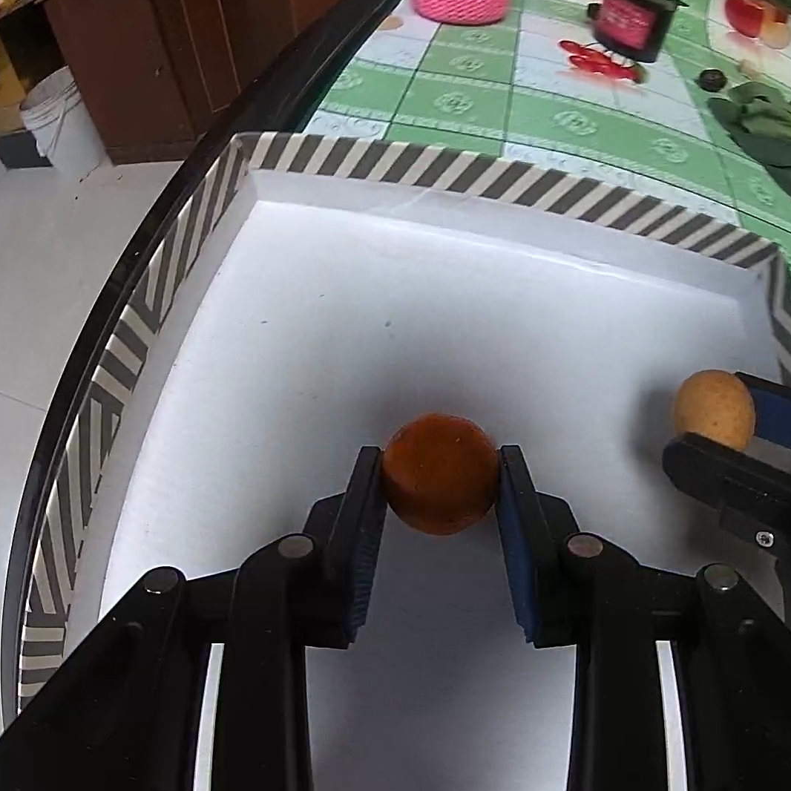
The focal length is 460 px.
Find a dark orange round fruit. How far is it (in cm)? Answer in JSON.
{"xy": [441, 473], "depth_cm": 10.4}
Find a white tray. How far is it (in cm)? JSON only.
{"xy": [461, 316], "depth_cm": 15.9}
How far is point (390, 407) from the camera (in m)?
0.142
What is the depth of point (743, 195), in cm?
21.4
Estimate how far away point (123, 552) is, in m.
0.109
